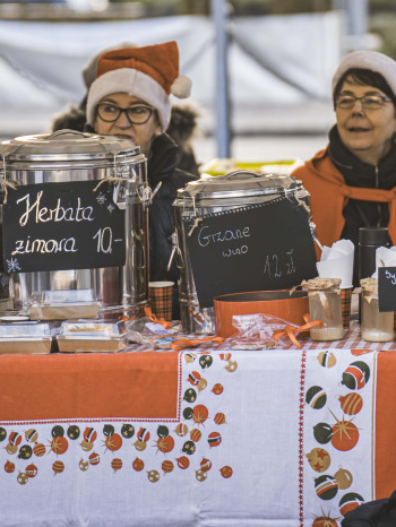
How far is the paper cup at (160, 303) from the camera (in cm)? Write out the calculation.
Edges: (161, 280), (161, 319)
Physical span ≈ 10.1 cm
Span in the image = 319 - 280 = 39 px
Focal length ≈ 2530 px
Distance = focal length * physical span / span in the image = 2530 * 10.1 / 39 = 655.2 cm
